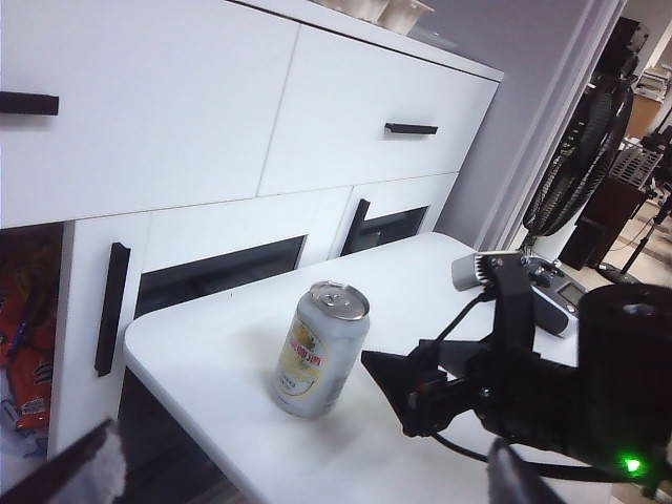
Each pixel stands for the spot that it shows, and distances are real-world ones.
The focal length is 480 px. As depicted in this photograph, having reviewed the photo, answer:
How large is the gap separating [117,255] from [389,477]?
31.1 centimetres

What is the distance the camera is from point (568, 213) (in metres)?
1.251

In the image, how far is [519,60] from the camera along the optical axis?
2.879ft

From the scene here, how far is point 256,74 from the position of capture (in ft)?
1.524

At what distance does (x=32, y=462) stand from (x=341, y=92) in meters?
0.616

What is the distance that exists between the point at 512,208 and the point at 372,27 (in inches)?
21.85

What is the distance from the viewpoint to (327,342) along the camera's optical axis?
39.3 centimetres

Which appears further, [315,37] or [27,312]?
[27,312]

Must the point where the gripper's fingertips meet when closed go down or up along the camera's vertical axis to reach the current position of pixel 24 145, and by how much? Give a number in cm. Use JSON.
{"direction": "up", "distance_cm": 11.5}

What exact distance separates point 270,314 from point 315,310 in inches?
7.23

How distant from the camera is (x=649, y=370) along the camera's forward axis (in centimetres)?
23.2

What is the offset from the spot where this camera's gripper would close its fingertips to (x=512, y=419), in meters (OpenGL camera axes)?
(0.117, -0.069, -0.212)

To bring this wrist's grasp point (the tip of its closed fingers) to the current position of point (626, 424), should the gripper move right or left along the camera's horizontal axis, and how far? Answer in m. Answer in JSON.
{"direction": "right", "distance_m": 0.154}

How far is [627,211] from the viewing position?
3.093 meters

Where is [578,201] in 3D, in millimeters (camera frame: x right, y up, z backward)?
(602, 135, -1235)

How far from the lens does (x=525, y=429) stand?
0.990 ft

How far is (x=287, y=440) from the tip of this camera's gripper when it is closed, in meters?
0.341

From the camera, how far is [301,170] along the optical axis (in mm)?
597

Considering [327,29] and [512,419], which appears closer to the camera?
[512,419]

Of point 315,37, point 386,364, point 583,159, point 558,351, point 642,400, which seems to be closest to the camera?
point 642,400

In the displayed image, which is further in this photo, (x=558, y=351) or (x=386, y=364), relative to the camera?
(x=558, y=351)

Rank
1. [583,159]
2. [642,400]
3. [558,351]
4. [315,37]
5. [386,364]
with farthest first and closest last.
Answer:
1. [583,159]
2. [558,351]
3. [315,37]
4. [386,364]
5. [642,400]

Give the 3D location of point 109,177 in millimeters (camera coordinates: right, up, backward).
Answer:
(-199, 64, -405)

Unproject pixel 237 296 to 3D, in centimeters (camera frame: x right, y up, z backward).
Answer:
(-13.0, -5.3, -57.7)

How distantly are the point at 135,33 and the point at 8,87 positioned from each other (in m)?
0.097

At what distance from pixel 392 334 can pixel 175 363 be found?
0.270 meters

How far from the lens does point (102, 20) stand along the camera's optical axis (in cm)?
33.7
